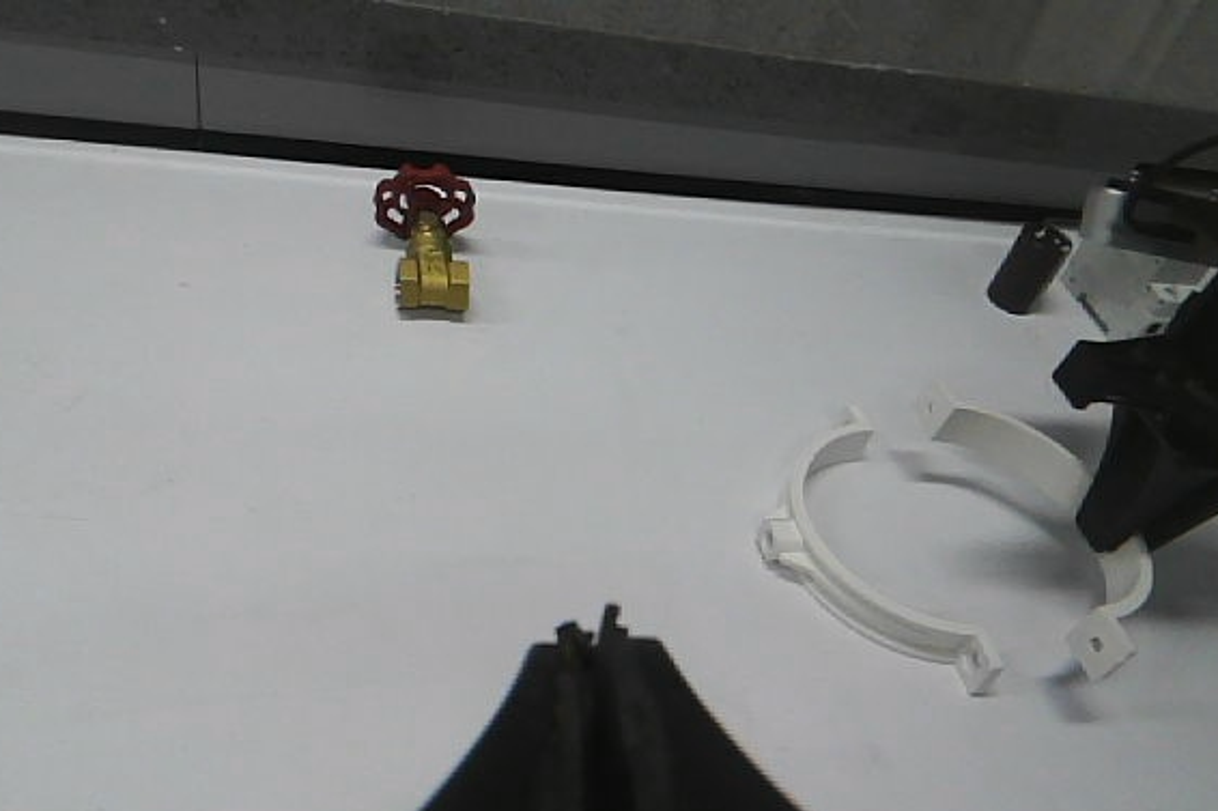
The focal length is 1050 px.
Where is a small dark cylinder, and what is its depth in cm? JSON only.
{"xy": [1023, 263], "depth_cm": 61.2}
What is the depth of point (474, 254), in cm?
56.7
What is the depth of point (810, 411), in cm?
53.2
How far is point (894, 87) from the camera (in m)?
0.619
